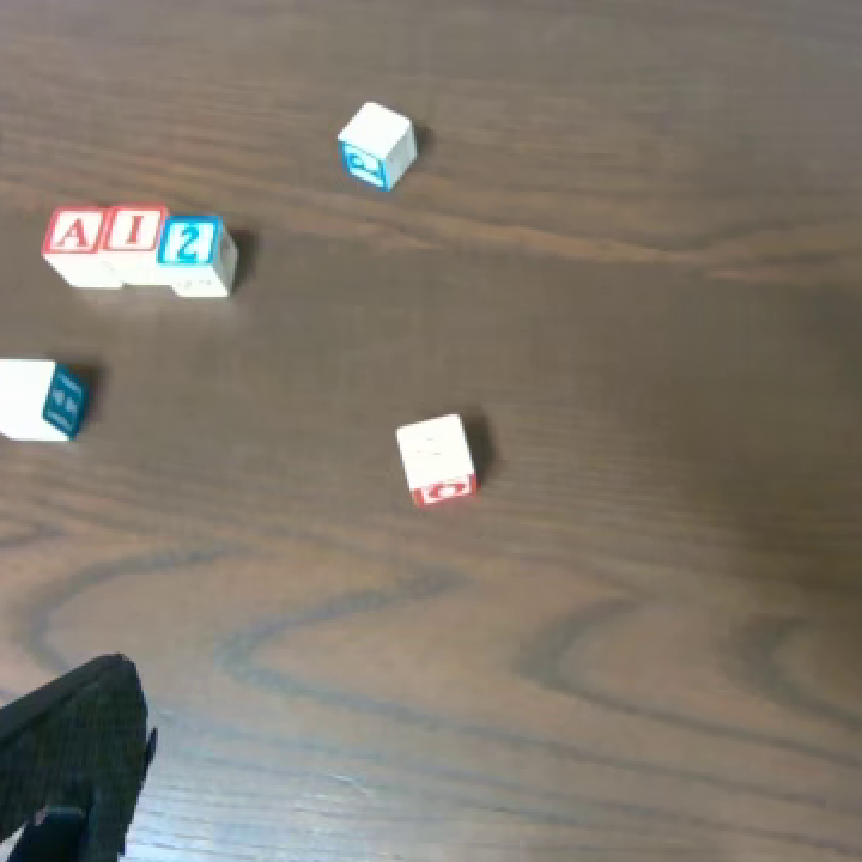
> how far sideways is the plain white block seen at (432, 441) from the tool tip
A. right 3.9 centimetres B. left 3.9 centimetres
B
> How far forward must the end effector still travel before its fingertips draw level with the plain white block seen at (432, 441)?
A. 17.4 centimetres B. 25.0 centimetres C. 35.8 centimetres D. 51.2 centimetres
B
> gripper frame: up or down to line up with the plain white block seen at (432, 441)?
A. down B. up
A
